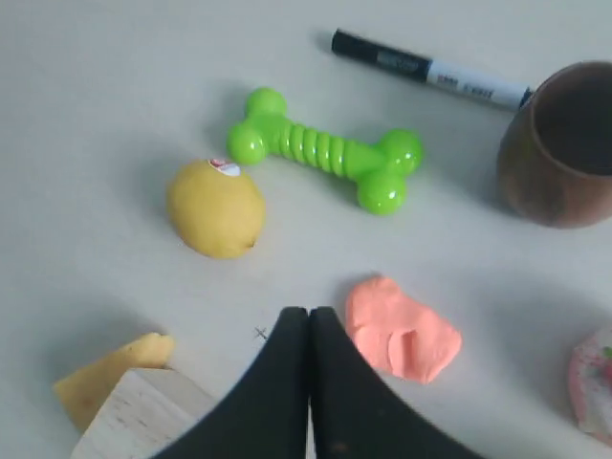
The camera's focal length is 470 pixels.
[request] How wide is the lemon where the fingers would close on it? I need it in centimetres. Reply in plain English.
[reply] I'd put it at 6.8 centimetres.
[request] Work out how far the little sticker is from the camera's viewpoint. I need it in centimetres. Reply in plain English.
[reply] About 30.1 centimetres from the camera.
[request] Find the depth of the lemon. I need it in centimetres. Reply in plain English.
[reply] 29.0 centimetres or so.
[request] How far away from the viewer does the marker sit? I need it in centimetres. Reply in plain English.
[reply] About 32.3 centimetres from the camera.
